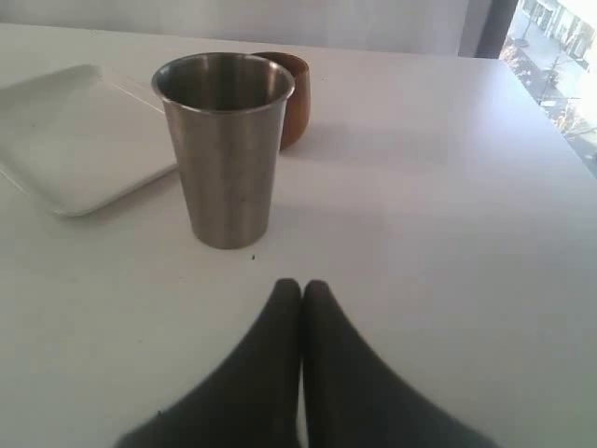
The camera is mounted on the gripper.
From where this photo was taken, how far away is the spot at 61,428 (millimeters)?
237 millimeters
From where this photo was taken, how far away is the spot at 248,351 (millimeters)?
82 millimeters
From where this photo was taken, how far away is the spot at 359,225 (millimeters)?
377 millimeters
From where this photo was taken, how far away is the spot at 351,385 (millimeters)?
72 millimeters
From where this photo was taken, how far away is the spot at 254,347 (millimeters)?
83 millimeters
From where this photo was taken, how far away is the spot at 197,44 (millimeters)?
708 millimeters
